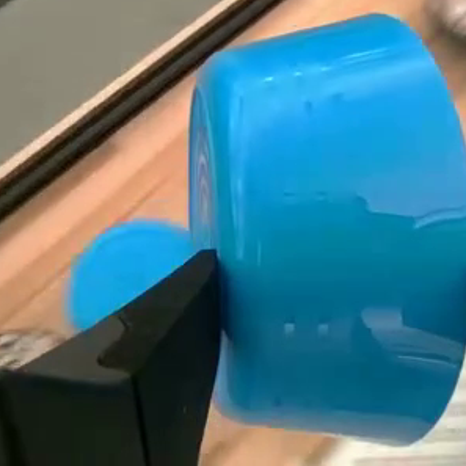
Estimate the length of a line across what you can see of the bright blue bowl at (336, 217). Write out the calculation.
Physical size ≈ 9.1 cm
Edge pixels: (323, 26), (343, 435)
Apparent size = √((343 − 323)² + (435 − 26)²) = 409 px
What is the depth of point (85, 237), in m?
0.40
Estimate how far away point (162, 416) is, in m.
0.07
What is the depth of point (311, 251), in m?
0.09
